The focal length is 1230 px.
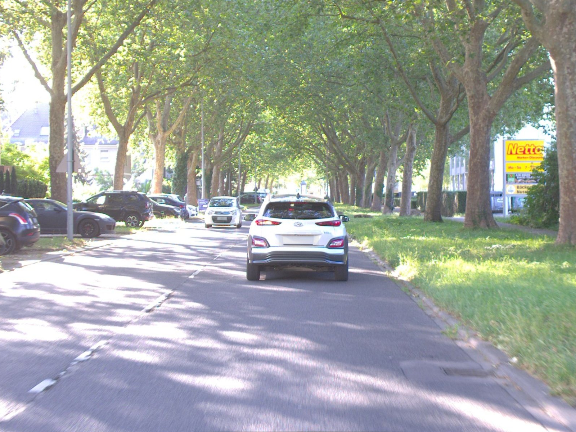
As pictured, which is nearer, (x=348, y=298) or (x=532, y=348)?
(x=532, y=348)

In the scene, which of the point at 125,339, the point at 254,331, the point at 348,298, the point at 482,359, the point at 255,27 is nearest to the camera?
the point at 482,359

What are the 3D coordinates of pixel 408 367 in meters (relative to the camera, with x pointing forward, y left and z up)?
(11.55, -1.13, -1.41)

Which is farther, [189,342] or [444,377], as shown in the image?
[189,342]

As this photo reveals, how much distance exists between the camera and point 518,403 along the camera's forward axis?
9715 mm

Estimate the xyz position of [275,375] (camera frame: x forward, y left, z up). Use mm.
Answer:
(10905, 106, -1399)

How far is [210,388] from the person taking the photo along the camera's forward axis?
10225mm

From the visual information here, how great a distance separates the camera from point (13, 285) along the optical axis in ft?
67.6

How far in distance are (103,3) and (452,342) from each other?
43.1 m

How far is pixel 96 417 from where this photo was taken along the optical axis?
8.67 m

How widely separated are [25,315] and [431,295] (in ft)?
21.5

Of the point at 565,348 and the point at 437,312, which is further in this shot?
the point at 437,312

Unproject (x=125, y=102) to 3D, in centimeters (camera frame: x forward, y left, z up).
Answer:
(6767, 889, 617)

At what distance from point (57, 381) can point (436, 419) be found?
332cm

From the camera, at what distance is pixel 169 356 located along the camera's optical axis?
39.4 feet

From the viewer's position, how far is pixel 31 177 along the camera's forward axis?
245ft

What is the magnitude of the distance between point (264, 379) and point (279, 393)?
81cm

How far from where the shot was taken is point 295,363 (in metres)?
11.6

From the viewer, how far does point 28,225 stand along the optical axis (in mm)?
30020

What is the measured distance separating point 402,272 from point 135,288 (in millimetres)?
7193

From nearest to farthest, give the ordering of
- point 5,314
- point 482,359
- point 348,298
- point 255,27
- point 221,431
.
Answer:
point 221,431 < point 482,359 < point 5,314 < point 348,298 < point 255,27

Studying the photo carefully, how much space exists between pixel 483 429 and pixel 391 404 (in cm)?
110

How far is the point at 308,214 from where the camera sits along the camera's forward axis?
2111 centimetres
